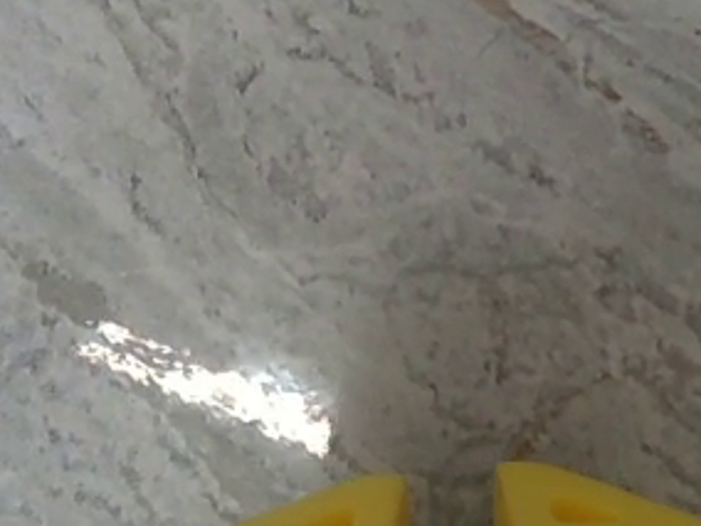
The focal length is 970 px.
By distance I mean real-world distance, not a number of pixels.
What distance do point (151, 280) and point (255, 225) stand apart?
0.01 meters

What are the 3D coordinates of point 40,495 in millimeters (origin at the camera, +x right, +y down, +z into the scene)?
(-35, 26, 118)

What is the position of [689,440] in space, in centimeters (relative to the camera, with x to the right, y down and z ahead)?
(3.4, 1.8, 9.6)

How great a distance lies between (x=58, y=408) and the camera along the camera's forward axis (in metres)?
0.12

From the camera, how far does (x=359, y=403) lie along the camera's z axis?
4.14 inches

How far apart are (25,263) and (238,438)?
3.1 centimetres

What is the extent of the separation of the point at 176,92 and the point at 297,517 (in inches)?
1.82

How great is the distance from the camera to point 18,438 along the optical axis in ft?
0.39

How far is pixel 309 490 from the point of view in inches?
4.28

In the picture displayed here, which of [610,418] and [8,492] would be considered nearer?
[610,418]

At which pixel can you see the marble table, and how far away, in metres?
[18,48], 0.108 metres

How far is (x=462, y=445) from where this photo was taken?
0.10 metres

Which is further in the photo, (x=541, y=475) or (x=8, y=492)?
(x=8, y=492)

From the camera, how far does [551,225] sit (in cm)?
9.6

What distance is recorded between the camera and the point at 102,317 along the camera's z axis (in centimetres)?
11.1

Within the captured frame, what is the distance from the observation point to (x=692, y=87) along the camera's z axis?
0.09 metres
